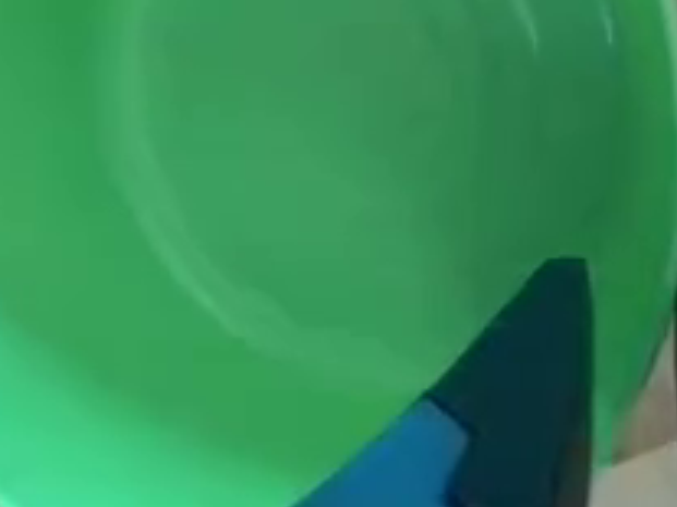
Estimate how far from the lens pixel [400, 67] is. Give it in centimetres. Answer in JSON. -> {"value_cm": 14.6}
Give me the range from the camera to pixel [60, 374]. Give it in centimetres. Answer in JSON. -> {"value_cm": 15.0}
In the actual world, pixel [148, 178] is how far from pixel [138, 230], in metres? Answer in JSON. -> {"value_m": 0.008}
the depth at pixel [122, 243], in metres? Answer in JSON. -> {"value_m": 0.163}
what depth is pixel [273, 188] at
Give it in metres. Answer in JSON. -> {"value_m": 0.159}
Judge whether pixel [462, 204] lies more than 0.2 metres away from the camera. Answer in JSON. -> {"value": false}
